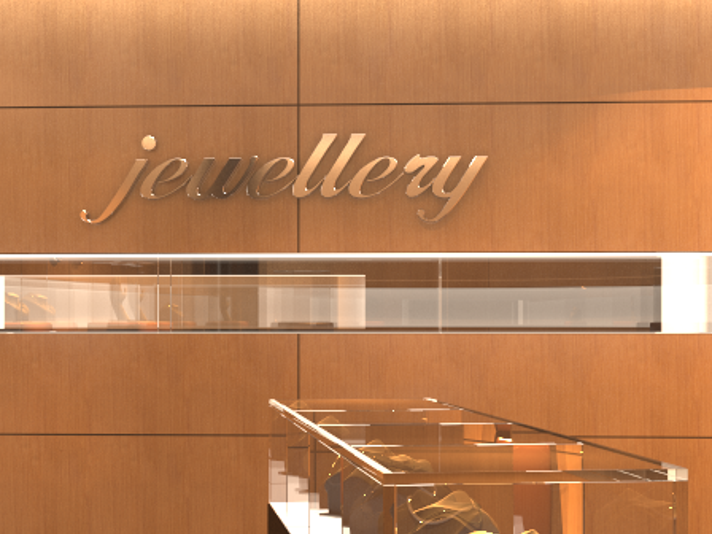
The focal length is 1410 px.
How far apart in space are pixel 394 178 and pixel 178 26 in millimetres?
1341

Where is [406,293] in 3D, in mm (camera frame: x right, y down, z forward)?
(250, 133, 7076)

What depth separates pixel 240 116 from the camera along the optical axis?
7.14 metres

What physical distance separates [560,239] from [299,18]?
5.63ft

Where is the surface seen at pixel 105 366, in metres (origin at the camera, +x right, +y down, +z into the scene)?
(-1.27, 0.50, 7.12)

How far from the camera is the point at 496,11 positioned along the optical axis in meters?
7.11

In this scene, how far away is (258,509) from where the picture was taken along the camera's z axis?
23.2 ft

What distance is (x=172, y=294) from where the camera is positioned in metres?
7.12

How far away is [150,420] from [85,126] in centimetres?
153

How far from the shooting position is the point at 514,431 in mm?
3649

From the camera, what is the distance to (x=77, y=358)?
7122 millimetres

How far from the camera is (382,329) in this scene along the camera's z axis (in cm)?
707

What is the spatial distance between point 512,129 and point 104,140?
2.06 meters

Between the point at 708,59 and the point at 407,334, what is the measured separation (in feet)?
6.61

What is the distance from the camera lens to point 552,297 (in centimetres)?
705

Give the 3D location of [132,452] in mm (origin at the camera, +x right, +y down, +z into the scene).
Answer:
(-1133, 939, 7095)

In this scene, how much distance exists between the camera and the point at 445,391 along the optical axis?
7044 millimetres

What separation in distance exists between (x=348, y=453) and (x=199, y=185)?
4159mm
